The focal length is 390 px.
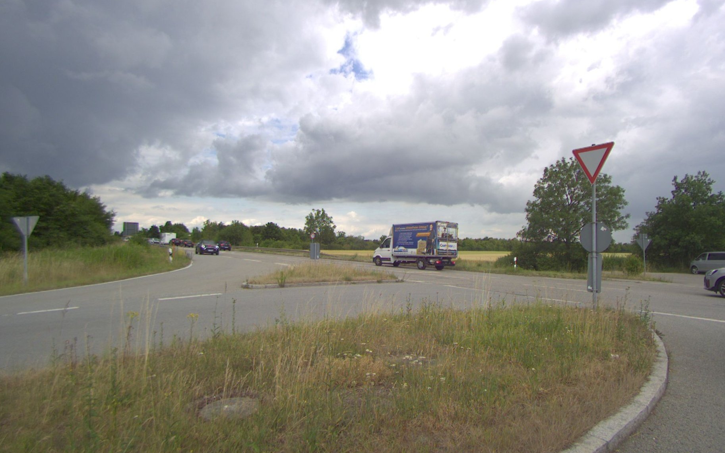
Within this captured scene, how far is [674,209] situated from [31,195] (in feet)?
178

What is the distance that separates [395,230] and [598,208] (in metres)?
15.2

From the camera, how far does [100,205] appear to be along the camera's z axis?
35.4 meters

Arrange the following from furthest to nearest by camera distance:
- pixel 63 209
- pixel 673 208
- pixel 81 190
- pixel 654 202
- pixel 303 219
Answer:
pixel 303 219 → pixel 81 190 → pixel 654 202 → pixel 673 208 → pixel 63 209

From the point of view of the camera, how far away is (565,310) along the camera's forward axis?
7.12 meters

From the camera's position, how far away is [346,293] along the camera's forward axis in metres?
10.6

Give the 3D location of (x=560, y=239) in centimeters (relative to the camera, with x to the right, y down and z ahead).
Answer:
(1658, 103, 3237)

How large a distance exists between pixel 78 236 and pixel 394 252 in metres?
25.3

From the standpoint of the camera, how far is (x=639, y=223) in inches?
1577

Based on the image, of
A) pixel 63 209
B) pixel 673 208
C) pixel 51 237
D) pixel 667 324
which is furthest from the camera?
pixel 673 208

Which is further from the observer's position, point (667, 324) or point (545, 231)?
point (545, 231)

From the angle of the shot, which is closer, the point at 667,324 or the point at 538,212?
the point at 667,324

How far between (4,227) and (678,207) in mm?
52843

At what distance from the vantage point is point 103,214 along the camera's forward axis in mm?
36119

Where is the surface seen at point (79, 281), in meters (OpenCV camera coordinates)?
(-9.64, 1.83, 13.54)

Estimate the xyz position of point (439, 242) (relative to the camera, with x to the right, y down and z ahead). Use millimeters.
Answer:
(4902, 982, 24777)

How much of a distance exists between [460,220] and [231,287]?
17591 millimetres

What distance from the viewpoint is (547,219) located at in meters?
28.7

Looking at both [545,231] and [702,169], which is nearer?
[545,231]

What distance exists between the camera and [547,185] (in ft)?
97.7

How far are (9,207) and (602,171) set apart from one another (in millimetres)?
40334

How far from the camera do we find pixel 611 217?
28.2 m

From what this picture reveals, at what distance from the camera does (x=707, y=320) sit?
756 cm
